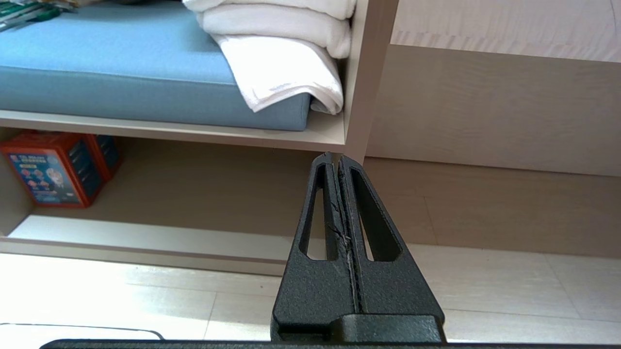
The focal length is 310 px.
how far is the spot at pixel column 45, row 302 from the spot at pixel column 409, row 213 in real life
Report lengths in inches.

38.6

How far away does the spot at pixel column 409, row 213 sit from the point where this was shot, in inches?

38.3

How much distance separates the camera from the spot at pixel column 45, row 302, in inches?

29.2

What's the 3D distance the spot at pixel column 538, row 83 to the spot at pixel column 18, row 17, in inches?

49.2

